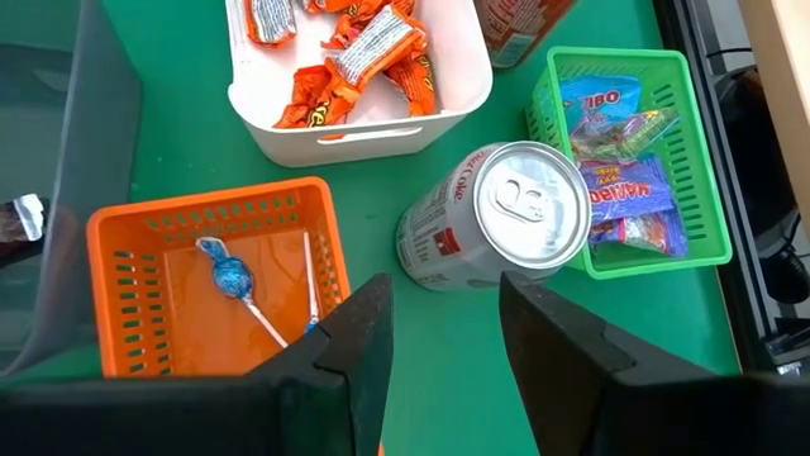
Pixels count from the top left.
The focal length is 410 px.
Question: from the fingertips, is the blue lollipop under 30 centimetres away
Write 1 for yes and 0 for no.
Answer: 1

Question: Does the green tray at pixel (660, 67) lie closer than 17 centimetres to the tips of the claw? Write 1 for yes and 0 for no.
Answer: 0

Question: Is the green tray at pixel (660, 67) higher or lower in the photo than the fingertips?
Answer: higher

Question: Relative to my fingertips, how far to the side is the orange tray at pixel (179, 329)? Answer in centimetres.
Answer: left: 14.1 centimetres

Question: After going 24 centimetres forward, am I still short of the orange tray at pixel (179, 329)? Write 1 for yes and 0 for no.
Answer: 0

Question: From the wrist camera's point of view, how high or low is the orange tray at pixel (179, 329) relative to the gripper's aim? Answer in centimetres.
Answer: down: 8.4 centimetres

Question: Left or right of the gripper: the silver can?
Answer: right

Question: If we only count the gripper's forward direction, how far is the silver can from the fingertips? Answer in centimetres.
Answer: 5.8 centimetres

